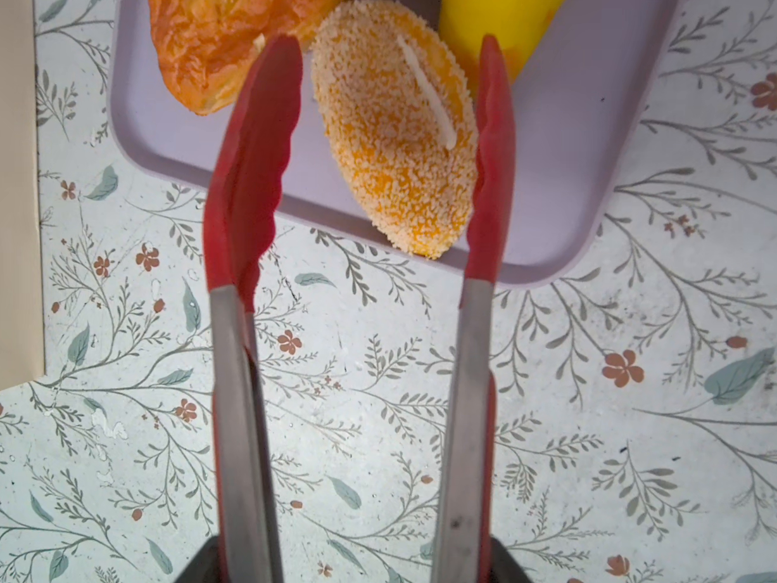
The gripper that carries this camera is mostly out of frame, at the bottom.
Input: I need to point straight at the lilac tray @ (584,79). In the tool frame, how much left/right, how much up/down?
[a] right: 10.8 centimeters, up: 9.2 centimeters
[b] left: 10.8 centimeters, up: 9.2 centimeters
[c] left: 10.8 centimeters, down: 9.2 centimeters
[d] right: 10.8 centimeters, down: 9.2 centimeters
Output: a
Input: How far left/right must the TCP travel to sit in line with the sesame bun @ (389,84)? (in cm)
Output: Right: 1.6 centimeters
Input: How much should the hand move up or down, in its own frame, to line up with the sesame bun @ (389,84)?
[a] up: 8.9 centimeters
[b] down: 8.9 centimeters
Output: a
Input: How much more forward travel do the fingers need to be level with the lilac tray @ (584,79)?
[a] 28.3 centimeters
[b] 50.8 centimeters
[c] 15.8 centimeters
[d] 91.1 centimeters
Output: c
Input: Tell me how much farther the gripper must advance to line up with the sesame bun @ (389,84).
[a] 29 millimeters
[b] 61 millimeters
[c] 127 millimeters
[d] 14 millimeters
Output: c
